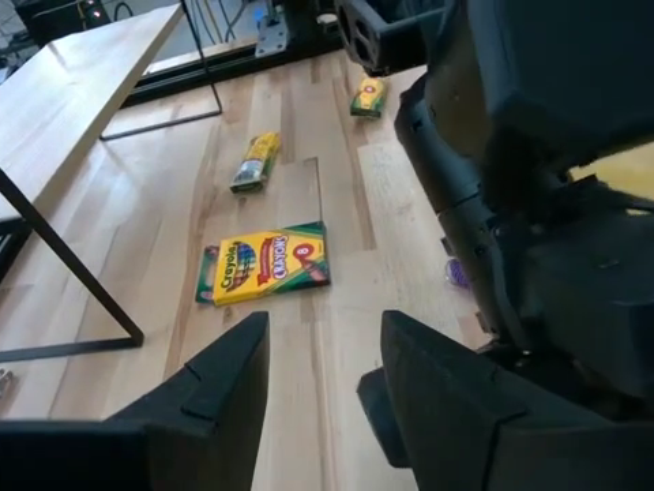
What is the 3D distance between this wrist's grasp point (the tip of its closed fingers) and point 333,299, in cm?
23.7

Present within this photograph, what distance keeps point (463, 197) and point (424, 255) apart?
17.1 cm

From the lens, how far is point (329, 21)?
2.298 ft

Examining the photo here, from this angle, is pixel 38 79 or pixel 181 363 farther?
pixel 38 79

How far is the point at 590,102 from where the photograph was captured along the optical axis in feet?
0.350

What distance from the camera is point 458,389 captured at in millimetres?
72

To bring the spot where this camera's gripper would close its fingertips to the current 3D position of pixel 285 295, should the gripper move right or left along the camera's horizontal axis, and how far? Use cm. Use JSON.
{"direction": "left", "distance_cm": 3.5}

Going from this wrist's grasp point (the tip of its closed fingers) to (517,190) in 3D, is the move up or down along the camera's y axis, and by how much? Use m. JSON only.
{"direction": "up", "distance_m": 0.040}

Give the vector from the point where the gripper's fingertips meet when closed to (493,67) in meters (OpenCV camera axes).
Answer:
(0.041, -0.064, 0.003)

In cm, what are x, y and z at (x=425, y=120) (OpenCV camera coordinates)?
(4.3, -5.5, 19.9)

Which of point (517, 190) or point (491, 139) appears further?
point (517, 190)

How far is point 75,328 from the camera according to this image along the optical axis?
380mm

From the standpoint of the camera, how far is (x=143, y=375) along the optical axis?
329mm

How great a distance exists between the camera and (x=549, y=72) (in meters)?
0.108

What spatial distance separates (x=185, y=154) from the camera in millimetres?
562

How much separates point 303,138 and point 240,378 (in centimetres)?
48.4

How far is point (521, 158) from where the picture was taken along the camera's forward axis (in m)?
0.148

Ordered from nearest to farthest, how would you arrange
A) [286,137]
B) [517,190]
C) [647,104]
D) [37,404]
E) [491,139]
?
[647,104]
[491,139]
[517,190]
[37,404]
[286,137]

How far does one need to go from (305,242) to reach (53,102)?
0.264 m

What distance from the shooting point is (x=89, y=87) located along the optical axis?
38.7cm

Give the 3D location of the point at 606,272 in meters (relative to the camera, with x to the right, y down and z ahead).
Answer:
(0.079, 0.008, 0.131)

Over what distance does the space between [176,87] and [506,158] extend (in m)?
0.687

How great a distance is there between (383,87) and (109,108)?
1.062 ft

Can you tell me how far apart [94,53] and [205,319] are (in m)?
0.335

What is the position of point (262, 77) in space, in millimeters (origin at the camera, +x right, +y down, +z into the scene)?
(-103, -264, 687)

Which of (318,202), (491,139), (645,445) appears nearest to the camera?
(645,445)

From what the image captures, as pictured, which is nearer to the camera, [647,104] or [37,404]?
[647,104]
